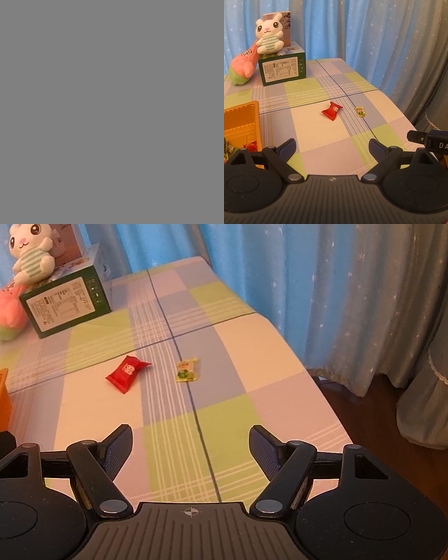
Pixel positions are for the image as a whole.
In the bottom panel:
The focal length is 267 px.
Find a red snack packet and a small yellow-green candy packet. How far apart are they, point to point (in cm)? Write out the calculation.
Red snack packet: at (126, 374), depth ~ 41.2 cm
Small yellow-green candy packet: at (186, 370), depth ~ 40.1 cm
Gap in the image plane ~ 9.4 cm
Depth gap = 41.2 - 40.1 = 1.1 cm
Straight-line distance = sqrt(gap in the image plane**2 + depth gap**2) = sqrt(9.4**2 + 1.1**2) = 9.5 cm
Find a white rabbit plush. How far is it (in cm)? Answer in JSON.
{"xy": [30, 253], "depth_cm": 49.8}
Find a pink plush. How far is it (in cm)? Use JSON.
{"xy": [7, 316], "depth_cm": 56.9}
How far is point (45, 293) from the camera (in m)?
0.534
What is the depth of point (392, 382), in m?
1.122
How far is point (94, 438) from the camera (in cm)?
35.3
